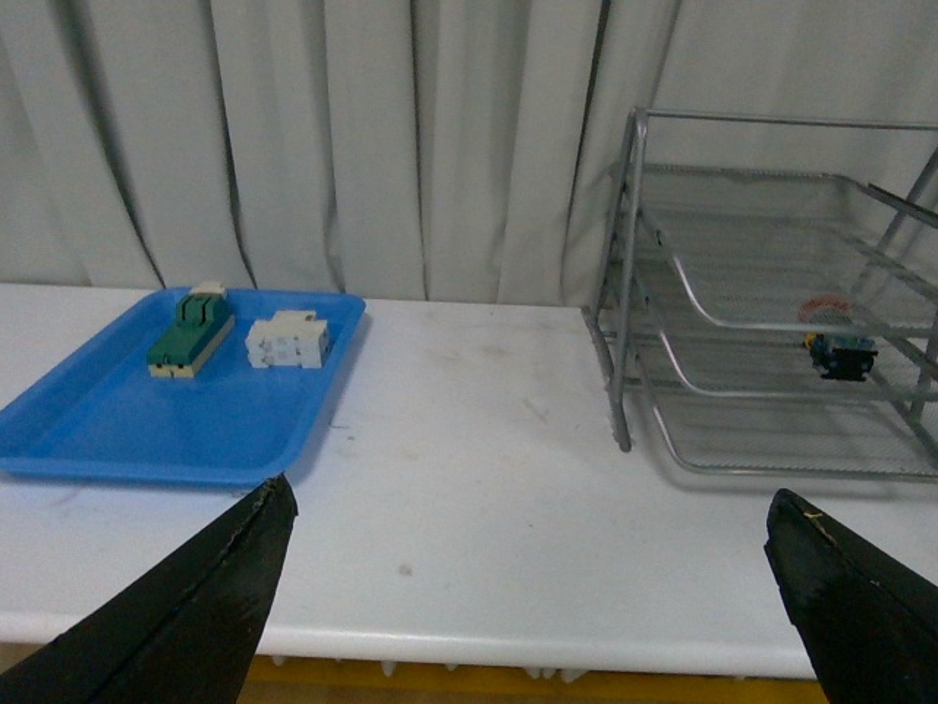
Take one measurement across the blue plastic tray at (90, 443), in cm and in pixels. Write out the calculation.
True size ≈ 26.6 cm
Edge pixels: (40, 380), (328, 391)
Size in pixels = √((328 - 40)² + (391 - 380)²) = 288 px
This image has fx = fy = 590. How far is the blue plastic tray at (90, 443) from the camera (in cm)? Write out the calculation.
Depth = focal length × true size / size in pixels = 590 × 26.6 / 288 = 54.5 cm
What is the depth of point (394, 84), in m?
0.59
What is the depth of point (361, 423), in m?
0.54
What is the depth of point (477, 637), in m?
0.36
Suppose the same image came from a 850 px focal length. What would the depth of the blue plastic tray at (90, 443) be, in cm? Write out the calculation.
Depth = focal length × true size / size in pixels = 850 × 26.6 / 288 = 78.5 cm
